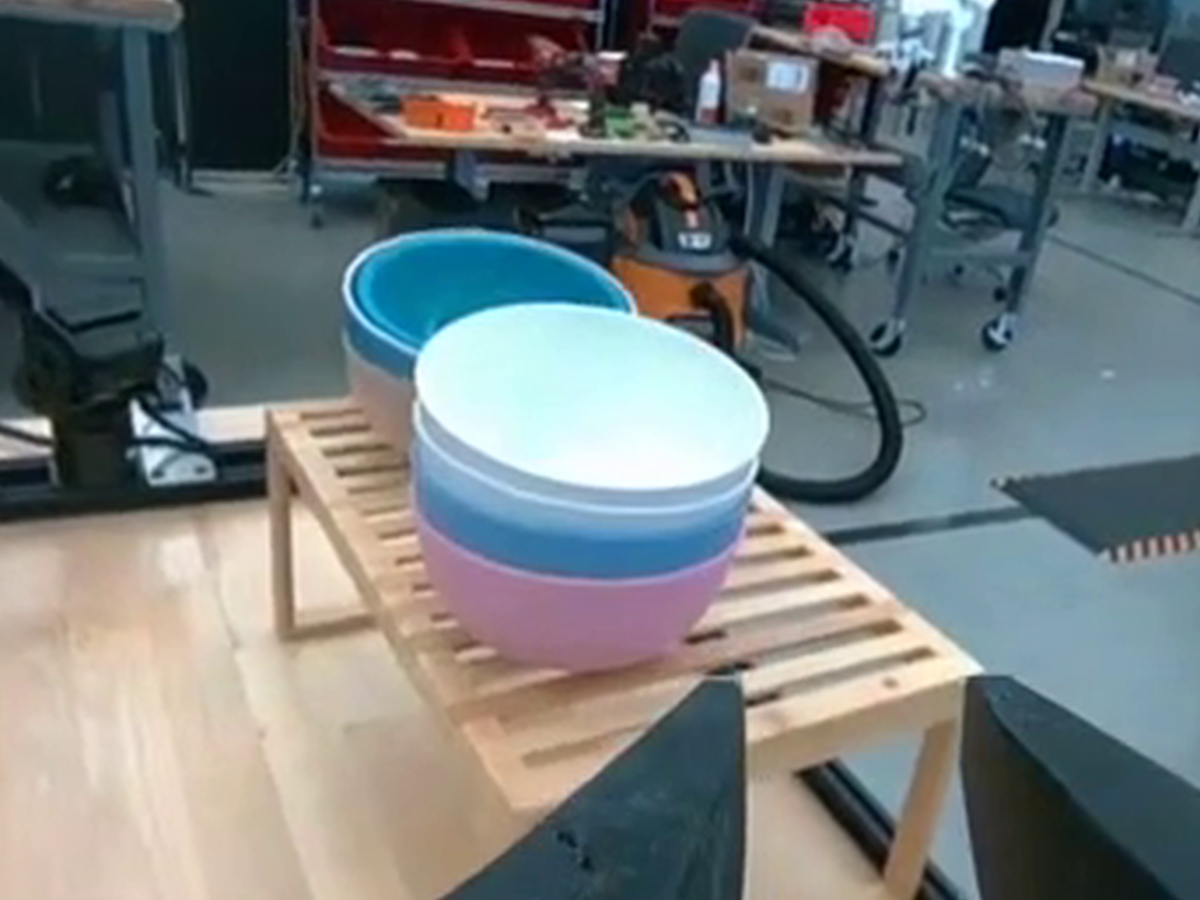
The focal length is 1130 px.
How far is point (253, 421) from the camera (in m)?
1.03
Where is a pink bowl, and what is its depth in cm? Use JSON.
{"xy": [575, 625], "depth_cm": 47.1}
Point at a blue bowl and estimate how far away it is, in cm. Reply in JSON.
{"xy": [442, 274], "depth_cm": 68.6}
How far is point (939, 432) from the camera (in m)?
3.50
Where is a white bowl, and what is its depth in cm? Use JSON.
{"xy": [600, 400], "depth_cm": 48.2}
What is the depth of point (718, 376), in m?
0.52
